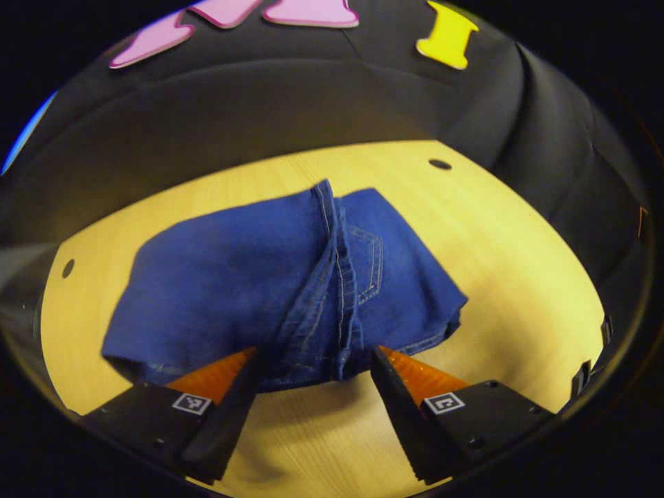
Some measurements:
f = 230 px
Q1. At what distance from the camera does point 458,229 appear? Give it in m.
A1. Roughly 0.283 m.

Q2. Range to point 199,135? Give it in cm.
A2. 24.1 cm.

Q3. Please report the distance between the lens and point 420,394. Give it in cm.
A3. Roughly 8.3 cm from the viewpoint.

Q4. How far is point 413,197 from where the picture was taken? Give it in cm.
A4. Maybe 32.6 cm.

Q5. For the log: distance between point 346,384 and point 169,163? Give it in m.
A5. The distance is about 0.408 m.

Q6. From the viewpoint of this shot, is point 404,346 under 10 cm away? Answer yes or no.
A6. no

